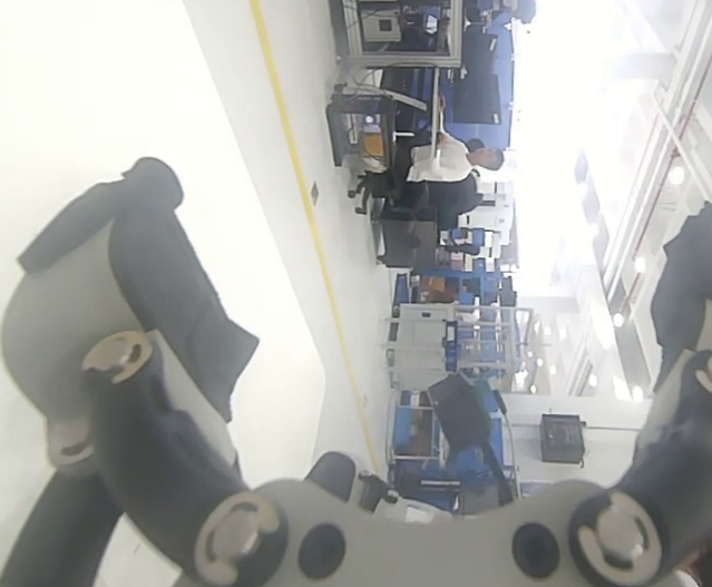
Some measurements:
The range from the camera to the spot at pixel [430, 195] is 13.6 ft.
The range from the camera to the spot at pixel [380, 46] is 10.4 ft.
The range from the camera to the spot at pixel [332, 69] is 10.7 ft.
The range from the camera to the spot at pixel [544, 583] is 0.2 ft.
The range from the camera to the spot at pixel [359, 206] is 13.9 ft.
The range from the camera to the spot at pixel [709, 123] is 16.0 ft.
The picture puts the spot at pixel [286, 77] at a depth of 8.1 ft.
